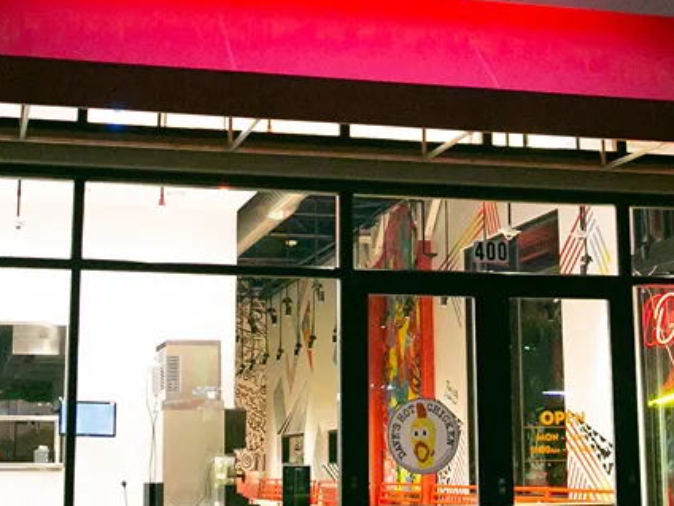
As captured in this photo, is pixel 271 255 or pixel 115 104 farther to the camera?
pixel 271 255

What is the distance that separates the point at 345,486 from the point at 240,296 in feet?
5.76

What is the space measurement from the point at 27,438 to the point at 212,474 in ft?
5.45

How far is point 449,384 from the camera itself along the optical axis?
8759 millimetres

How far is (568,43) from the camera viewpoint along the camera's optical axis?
8575 millimetres

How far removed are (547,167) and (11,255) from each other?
128 inches

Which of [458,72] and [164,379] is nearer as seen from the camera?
[458,72]

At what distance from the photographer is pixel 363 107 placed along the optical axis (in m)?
7.63

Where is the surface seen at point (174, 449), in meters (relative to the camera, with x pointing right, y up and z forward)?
(-1.28, -1.53, 11.70)

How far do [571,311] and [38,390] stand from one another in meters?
4.93

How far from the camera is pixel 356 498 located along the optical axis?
8513 millimetres

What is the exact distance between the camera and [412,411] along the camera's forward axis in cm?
862

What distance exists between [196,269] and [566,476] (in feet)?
8.45

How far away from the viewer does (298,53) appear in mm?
7760

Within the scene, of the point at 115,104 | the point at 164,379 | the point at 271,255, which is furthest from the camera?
the point at 164,379

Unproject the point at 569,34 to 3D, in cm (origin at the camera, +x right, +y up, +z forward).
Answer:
(140, 132, 869)

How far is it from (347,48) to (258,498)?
13.8 ft

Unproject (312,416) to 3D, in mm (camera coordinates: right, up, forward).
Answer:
(-147, -984, 9024)

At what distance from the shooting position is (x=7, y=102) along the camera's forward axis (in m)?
7.12

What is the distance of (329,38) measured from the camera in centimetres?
799

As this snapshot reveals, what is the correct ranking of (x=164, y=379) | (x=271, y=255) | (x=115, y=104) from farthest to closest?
(x=164, y=379)
(x=271, y=255)
(x=115, y=104)

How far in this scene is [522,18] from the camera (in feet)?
28.7
